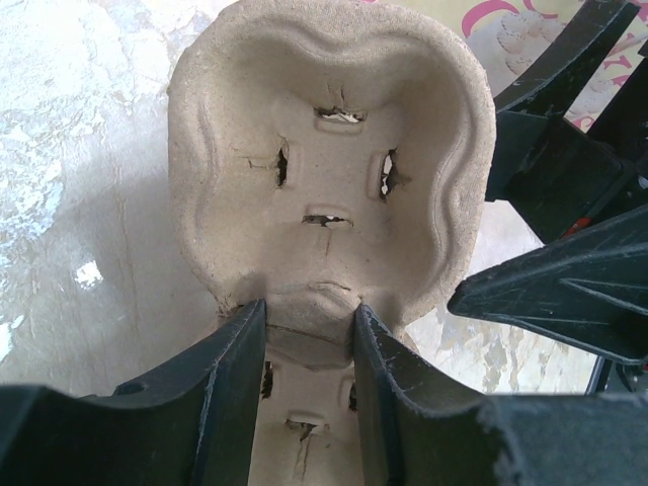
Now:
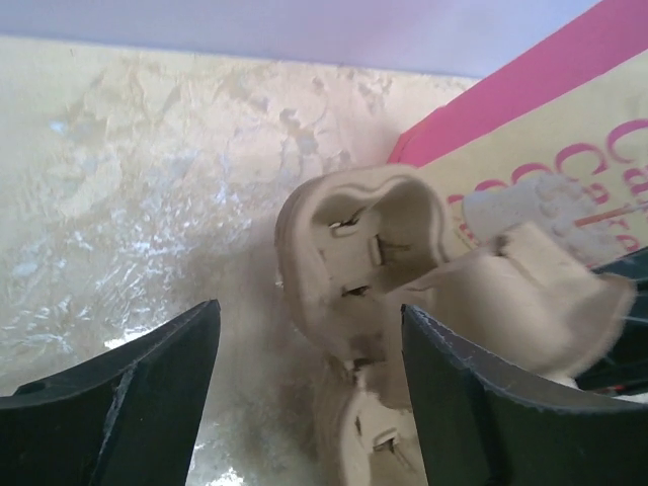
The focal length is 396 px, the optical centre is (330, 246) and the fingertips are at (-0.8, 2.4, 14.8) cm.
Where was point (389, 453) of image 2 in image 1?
[299, 436]
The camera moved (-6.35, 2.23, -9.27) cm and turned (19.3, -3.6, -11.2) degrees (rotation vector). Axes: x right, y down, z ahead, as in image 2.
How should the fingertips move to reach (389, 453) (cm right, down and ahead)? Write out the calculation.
Match in image 1: (299, 436)
Lens distortion: small
Corrected for the turn = (299, 436) rotated by (-19.3, 3.6, 11.2) degrees = (258, 627)
Parallax in y = 627 - 453 = 174 px
Pixels from centre = 627 - 246 = 381 px
Depth = (focal length * move down - pixels from centre * move ahead) / parallax = (396 * 2.23 - 381 * (-9.27)) / 174 = (883.08 - (-3531.87)) / 174 = 4414.95 / 174 = 25.4 cm
Right of the camera: about 3.8 cm
Down from the camera: about 13.5 cm
From the fingertips = (right, down, depth) - fingertips = (3.8, 13.5, 25.4) - (-0.8, 2.4, 14.8) = (4.6, 11.1, 10.6) cm
Between the fingers? no
